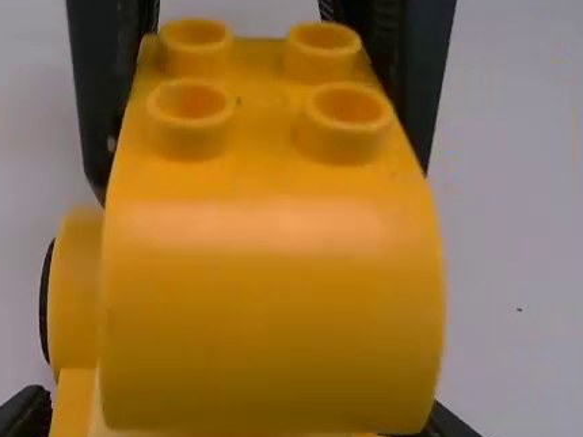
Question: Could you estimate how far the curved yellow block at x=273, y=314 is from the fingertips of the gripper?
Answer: About 5.1 cm straight-line.

